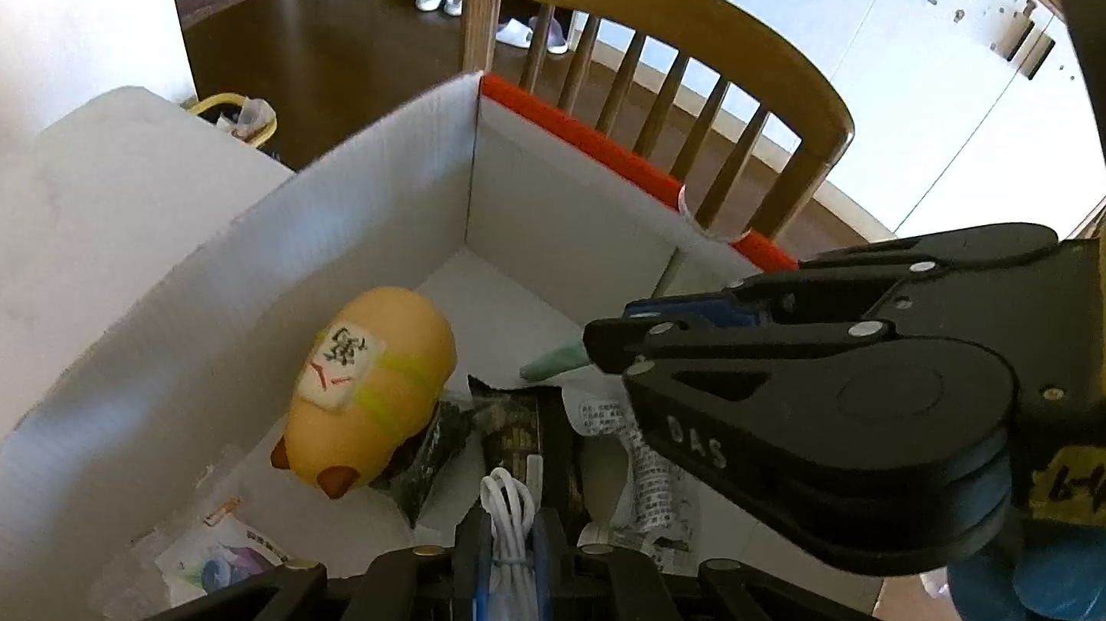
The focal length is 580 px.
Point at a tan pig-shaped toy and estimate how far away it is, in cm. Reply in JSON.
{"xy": [371, 385], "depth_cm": 17.1}
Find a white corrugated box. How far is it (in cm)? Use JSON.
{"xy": [209, 335], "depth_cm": 16.6}
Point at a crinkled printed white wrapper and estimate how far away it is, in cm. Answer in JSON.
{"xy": [651, 481], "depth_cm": 21.8}
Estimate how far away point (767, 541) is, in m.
0.227
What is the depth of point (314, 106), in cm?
143.3
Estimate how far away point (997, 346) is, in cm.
7.3
